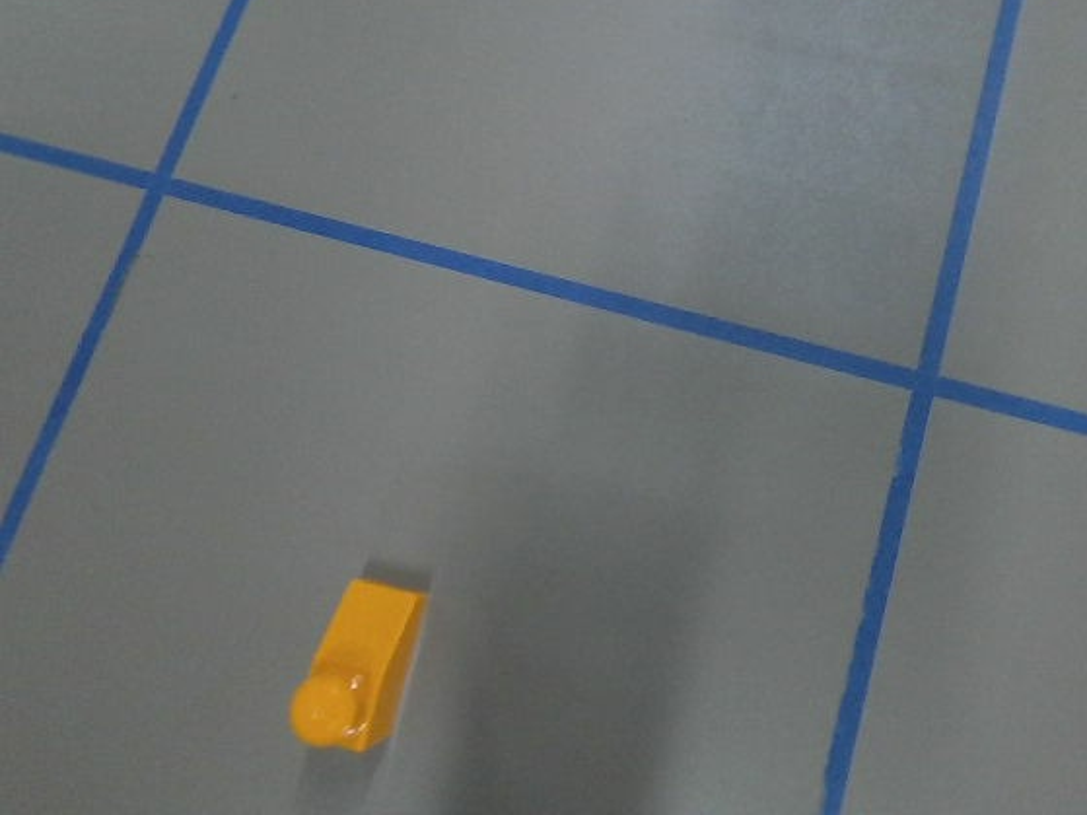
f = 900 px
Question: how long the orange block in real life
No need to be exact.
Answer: 0.07 m, roughly.

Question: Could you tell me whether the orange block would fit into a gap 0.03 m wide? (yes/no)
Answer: No

